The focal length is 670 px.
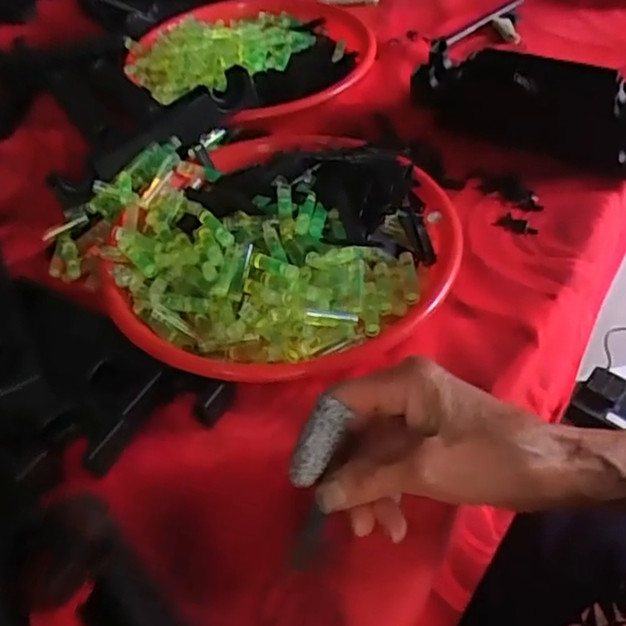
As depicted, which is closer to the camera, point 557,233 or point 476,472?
point 476,472

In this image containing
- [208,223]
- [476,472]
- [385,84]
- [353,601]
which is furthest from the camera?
[385,84]

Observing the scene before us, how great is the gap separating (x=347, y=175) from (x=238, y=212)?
0.279ft

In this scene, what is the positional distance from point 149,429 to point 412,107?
367 millimetres

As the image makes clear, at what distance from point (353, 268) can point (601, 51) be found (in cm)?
45.2

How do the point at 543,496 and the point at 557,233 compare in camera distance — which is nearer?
the point at 543,496

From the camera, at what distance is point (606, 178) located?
537 millimetres

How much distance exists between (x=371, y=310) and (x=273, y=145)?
191 mm

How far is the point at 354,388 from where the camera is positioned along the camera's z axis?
1.072 feet

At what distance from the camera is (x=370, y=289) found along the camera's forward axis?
45.3 centimetres

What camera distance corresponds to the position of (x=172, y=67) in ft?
2.165

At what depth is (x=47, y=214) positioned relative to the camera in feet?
1.903

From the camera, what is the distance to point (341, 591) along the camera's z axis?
0.336m

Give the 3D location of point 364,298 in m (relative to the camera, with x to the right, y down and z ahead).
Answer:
(0.034, -0.010, 0.452)

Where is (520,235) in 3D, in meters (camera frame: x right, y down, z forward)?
(0.156, -0.058, 0.506)

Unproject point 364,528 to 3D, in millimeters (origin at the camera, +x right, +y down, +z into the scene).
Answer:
(25, 107, 332)

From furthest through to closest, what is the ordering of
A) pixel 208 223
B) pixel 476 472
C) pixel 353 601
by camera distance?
pixel 208 223
pixel 353 601
pixel 476 472

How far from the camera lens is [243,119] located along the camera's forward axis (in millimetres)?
596

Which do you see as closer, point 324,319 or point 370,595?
point 370,595

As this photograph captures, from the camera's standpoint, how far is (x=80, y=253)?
52.5 centimetres

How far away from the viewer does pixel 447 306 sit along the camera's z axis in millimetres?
463

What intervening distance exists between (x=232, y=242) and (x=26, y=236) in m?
0.192

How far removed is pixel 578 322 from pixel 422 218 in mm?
185
